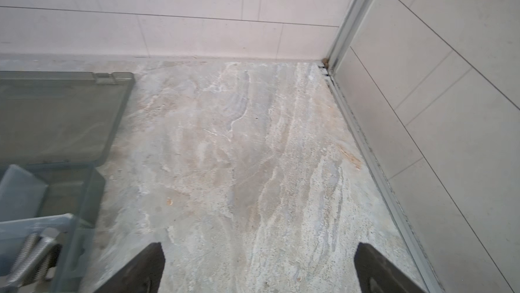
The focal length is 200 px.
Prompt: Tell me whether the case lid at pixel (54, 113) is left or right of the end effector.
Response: left

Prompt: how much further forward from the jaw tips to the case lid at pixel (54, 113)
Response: 25.7 cm

